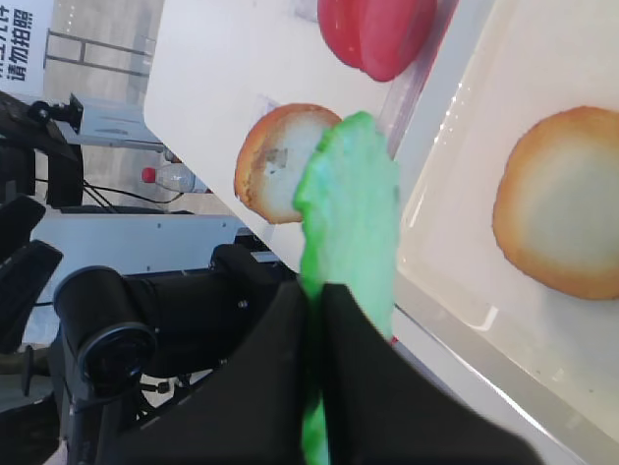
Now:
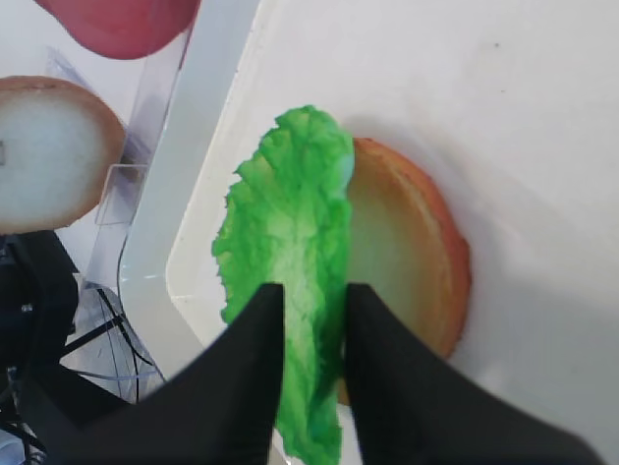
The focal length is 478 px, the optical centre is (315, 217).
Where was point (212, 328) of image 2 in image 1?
[442, 284]
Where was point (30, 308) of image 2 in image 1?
[246, 303]
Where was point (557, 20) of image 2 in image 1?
out of view
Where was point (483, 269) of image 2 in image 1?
out of view
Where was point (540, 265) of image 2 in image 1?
out of view
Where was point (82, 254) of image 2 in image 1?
[293, 253]
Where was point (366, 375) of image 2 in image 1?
on the gripper
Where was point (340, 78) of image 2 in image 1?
[564, 71]
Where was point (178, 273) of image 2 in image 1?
[402, 248]
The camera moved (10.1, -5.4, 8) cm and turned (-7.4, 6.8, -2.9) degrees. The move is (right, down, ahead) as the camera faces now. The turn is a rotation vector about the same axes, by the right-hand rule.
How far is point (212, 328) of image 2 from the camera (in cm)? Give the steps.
Match in image 1: (442, 284)
Lens distortion: small
Without the rotation = (442, 284) rotated by (7.4, -6.8, 2.9) degrees = (380, 226)
Disparity in x = 380 − 212 = 168 px
Pixels from centre = 380 − 315 = 65 px
Depth = (focal length × move right − pixels from centre × move ahead) ÷ disparity = (478 × 10.1 − 65 × 8) ÷ 168 = (4827.8 − 520) ÷ 168 = 4307.8 ÷ 168 = 25.6 cm
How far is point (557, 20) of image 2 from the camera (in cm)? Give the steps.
Match in image 1: out of view, so can't triangulate
Depth by eye ≈ 14.0 cm
